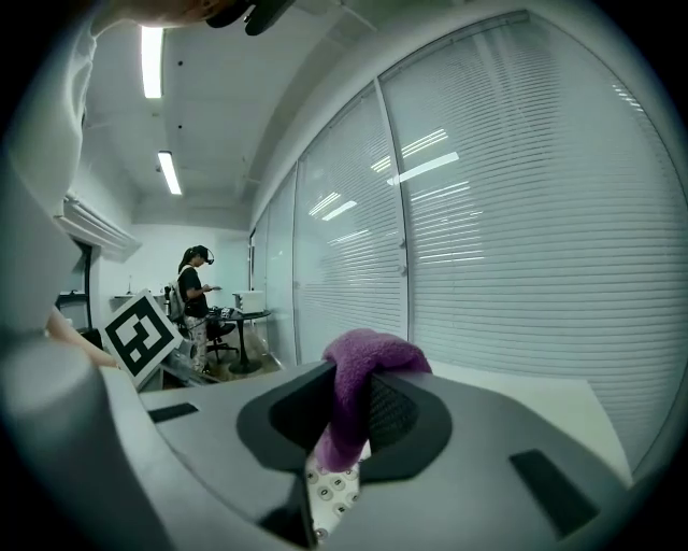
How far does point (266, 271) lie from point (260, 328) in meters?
1.157

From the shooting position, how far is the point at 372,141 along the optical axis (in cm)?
71.3

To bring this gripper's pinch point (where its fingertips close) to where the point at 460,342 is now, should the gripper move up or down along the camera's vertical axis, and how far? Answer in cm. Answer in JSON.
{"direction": "down", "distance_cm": 15.3}

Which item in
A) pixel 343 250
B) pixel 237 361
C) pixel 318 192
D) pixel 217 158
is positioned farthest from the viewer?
pixel 217 158

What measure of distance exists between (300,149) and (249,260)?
10.807 feet

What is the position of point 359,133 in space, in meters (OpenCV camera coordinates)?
(0.074, -0.893, 0.791)

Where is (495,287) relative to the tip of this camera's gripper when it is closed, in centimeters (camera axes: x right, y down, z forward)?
(44.1, -3.2, 27.6)

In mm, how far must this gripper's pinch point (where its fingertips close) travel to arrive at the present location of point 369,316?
662

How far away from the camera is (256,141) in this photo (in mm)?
1983

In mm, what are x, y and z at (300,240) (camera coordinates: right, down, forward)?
(-402, -344, 1340)

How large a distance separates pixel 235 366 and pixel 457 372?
94.36 inches

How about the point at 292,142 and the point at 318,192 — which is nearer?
the point at 318,192

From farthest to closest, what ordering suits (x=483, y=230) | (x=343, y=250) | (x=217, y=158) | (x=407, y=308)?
(x=217, y=158), (x=343, y=250), (x=407, y=308), (x=483, y=230)

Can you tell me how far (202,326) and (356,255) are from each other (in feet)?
6.013

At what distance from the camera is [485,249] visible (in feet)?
1.310

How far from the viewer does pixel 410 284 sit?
1.951 ft

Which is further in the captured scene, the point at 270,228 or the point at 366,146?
the point at 270,228

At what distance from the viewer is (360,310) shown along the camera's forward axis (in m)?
0.793

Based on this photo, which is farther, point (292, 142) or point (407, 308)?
point (292, 142)

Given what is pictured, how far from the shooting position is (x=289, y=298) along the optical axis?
151.5cm

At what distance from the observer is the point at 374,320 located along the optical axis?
72.4cm

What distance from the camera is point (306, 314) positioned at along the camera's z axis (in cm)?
125.0

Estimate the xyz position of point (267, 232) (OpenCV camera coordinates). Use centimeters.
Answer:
(-126.4, -75.2, 235.6)

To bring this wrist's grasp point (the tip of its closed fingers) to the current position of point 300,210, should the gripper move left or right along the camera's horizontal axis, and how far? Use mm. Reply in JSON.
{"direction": "left", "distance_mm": 414}

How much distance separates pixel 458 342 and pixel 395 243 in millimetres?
436

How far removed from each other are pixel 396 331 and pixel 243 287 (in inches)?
166.47

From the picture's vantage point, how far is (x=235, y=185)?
318.6cm
